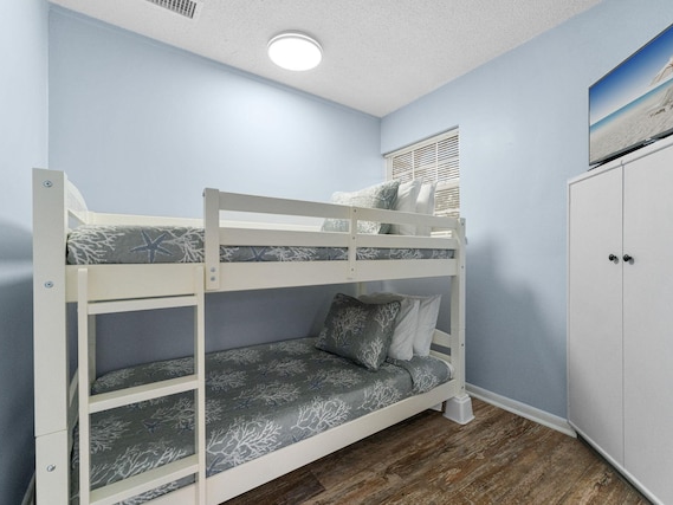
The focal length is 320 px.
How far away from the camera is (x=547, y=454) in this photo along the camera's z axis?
1.64 metres

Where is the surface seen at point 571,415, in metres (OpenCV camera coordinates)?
(1.34, 0.93, 1.77)

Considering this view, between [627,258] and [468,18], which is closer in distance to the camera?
[627,258]

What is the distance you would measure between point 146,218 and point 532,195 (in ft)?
8.12

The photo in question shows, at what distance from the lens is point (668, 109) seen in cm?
127

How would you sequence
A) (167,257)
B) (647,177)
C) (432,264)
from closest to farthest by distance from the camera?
(167,257), (647,177), (432,264)

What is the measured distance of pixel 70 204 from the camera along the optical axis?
1193 mm

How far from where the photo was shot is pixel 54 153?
1849 mm

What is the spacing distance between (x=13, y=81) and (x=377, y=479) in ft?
7.49

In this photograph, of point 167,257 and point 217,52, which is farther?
point 217,52

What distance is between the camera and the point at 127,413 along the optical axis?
53.3 inches

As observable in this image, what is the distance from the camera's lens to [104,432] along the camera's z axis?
120 centimetres

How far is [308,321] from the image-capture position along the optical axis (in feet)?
8.97

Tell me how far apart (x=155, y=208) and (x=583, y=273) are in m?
2.60

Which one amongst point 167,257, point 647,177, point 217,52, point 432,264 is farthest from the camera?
point 217,52

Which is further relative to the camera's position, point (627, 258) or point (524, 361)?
point (524, 361)

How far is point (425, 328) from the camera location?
2116 mm

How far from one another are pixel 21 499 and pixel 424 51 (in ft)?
10.4

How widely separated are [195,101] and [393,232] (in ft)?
5.51

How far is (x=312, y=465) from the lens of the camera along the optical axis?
1.59 m

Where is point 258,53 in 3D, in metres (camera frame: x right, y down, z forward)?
(-0.55, -1.40, 2.24)

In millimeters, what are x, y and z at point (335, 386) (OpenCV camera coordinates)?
(-4, 678, 1603)

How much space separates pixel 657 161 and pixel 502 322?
51.2 inches
